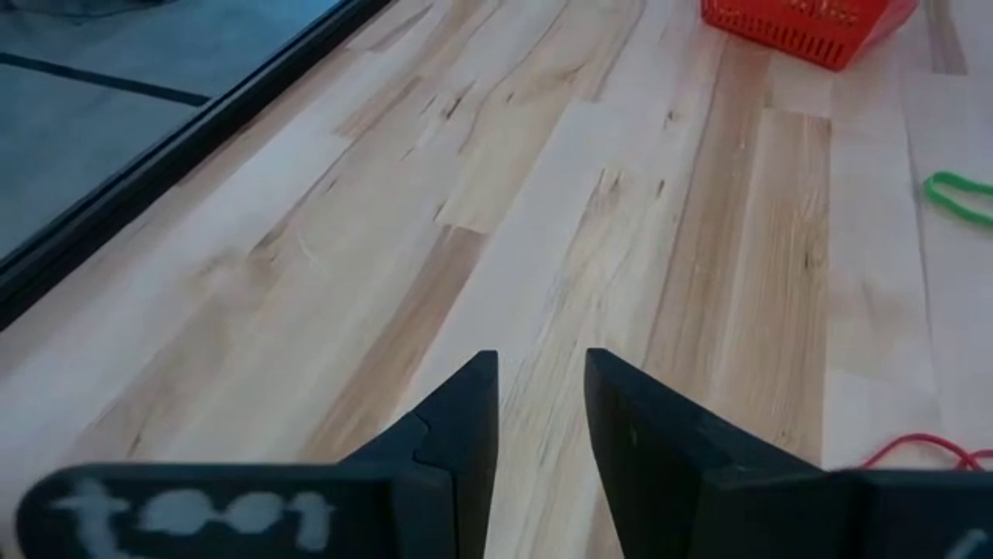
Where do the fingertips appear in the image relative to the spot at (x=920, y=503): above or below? above
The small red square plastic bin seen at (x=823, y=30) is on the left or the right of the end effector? right
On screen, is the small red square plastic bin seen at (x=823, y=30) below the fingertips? no
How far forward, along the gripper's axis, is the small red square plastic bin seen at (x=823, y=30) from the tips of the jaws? 30.4 cm
